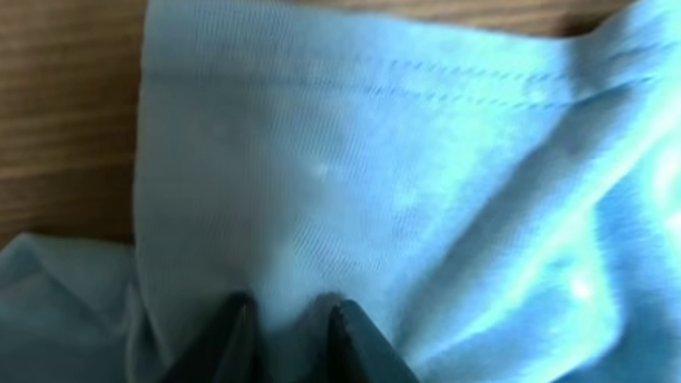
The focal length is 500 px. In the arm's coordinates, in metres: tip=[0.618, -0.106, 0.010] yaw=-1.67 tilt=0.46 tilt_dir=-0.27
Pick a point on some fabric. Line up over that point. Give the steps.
Fabric: pixel (511, 186)
Where the gripper would land: (289, 316)
Gap right in the image: about 0.045 m
Gap up in the image: about 0.026 m
Image right, in the arm's axes = (cos(yaw), sin(yaw)) = (cos(-1.67), sin(-1.67)) = (-0.099, -0.995)
Image up, in the arm's axes = (-sin(yaw), cos(yaw)) = (0.995, -0.099)
Move = gap right * image right + gap up * image up = 0.045 * (-0.099, -0.995) + 0.026 * (0.995, -0.099) = (0.021, -0.047) m
Goal = tip + move = (0.618, -0.106) + (0.021, -0.047) = (0.639, -0.153) m
Distance to move = sqrt(0.021^2 + (-0.047)^2) = 0.051 m
Lined up before the move (within 0.02 m)? 0.051 >= 0.02, so no
